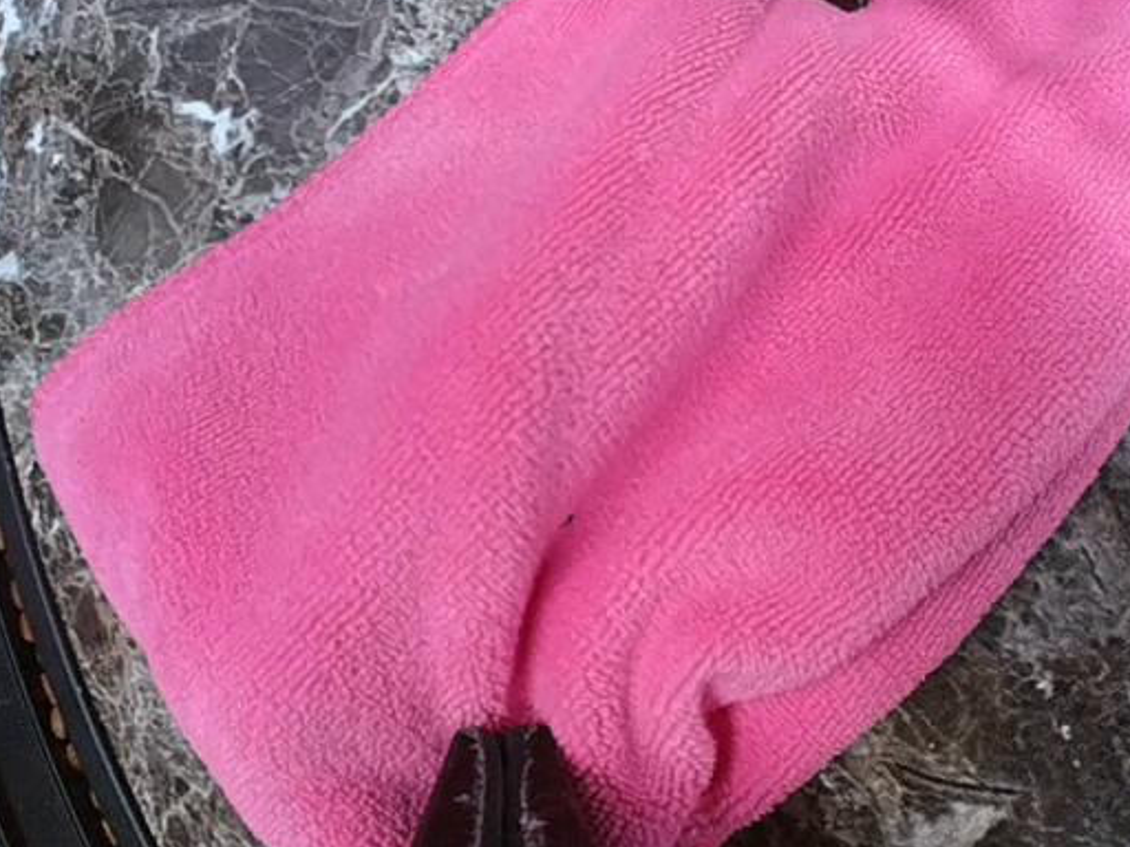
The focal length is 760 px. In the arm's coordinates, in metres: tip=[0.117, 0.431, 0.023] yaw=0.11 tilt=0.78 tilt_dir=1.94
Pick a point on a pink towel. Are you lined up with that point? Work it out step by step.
Pink towel: at (647, 400)
Spot straight below the gripper: (525, 739)
Gap right in the picture ~ 0.021 m
Gap up in the picture ~ 0.047 m
Picture right, in the arm's axes = (cos(yaw), sin(yaw)) = (cos(0.11), sin(0.11)) = (0.994, 0.110)
Picture up, in the arm's axes = (-sin(yaw), cos(yaw)) = (-0.110, 0.994)
Move = gap right * picture right + gap up * picture up = 0.021 * (0.994, 0.110) + 0.047 * (-0.110, 0.994) = (0.016, 0.049) m
Target = tip + move = (0.117, 0.431) + (0.016, 0.049) = (0.133, 0.480) m
Length of the move = sqrt(0.016**2 + 0.049**2) = 0.052 m
Lined up (within 0.02 m)? 0.052 >= 0.02, so no
